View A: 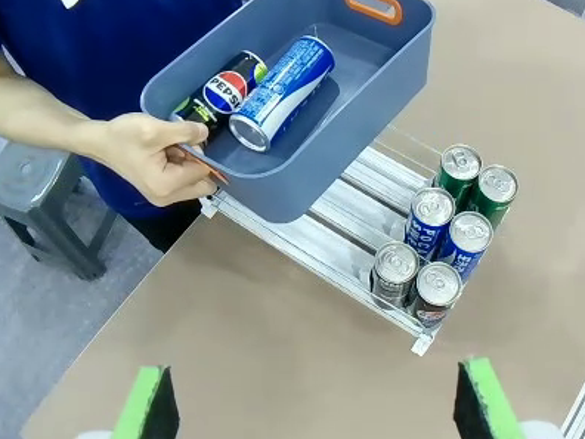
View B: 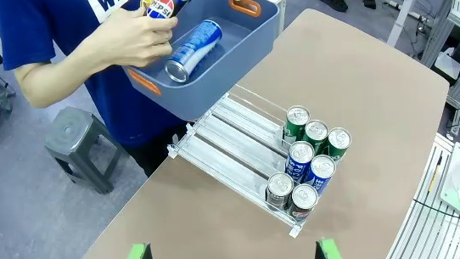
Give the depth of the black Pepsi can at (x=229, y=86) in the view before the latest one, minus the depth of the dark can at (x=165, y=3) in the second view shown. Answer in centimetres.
8.3 centimetres.

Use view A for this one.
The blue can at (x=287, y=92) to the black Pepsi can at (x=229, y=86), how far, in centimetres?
6.2 centimetres.

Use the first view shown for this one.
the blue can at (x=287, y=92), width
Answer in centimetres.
4.4 centimetres.

